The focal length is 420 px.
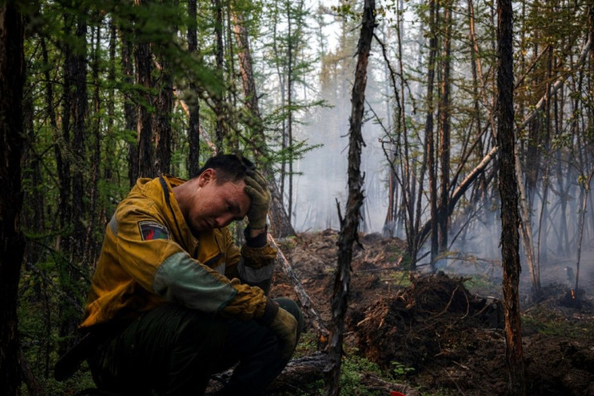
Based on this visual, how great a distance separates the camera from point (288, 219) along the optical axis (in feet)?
37.6

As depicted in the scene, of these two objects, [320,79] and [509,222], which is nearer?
[509,222]

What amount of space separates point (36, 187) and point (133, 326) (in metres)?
1.86

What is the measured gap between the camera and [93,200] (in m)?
4.34

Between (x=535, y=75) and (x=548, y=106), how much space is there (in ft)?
3.02

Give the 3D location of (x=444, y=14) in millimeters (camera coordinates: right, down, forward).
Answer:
(3462, -4299, 9726)

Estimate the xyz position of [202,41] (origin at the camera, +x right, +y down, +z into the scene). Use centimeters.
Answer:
(-199, -331, 877)

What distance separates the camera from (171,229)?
2.59 m

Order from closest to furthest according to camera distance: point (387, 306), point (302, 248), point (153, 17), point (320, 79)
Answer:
1. point (153, 17)
2. point (387, 306)
3. point (302, 248)
4. point (320, 79)

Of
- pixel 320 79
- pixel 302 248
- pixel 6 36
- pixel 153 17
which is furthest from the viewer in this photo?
pixel 320 79

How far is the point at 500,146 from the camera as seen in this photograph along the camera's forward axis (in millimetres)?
3361

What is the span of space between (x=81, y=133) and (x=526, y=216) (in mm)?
7249

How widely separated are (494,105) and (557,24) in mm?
1546

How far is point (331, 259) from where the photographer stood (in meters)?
10.2

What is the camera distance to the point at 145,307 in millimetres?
2556

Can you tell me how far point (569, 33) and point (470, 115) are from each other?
104 inches

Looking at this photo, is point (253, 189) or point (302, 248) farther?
point (302, 248)

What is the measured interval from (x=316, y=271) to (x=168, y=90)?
5568 millimetres

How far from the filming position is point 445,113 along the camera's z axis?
29.5ft

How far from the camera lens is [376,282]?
7343mm

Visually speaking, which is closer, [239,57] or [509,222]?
[509,222]

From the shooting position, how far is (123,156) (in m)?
7.52

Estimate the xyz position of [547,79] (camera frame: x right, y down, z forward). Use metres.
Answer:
(4.29, -2.03, 7.13)
